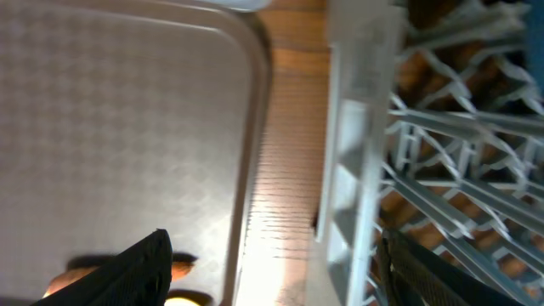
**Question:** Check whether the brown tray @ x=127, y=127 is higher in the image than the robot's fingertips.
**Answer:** Yes.

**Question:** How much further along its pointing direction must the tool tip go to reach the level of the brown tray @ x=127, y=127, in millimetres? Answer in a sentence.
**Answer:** Moving straight along its axis, the tool tip reaches the level of the brown tray @ x=127, y=127 after 142 millimetres.

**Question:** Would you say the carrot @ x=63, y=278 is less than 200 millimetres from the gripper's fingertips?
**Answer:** No.

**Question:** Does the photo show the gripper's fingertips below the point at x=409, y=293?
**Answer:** No.

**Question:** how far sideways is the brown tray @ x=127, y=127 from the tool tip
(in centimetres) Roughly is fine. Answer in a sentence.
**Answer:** The left-right offset of the brown tray @ x=127, y=127 with respect to the end effector is 12 centimetres left.

